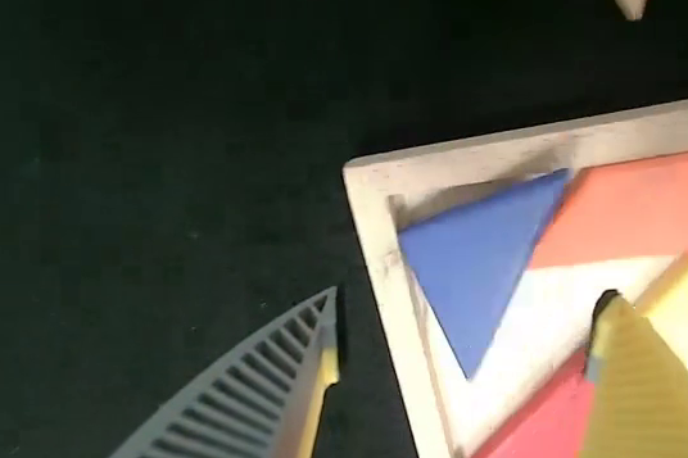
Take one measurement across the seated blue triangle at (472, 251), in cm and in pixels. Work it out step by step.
Real size ≈ 3.0 cm
Edges: (416, 224), (520, 275)
Size in the image = √((520 - 416)² + (275 - 224)²) = 116 px
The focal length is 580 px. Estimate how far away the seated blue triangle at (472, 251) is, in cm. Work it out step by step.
Depth = focal length · real size / size in the image = 580 · 3.0 / 116 = 15.0 cm
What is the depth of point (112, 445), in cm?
22.0
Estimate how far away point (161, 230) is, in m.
0.177
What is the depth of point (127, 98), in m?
0.162
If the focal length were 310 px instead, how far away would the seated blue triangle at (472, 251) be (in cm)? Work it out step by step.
Depth = focal length · real size / size in the image = 310 · 3.0 / 116 = 8.0 cm
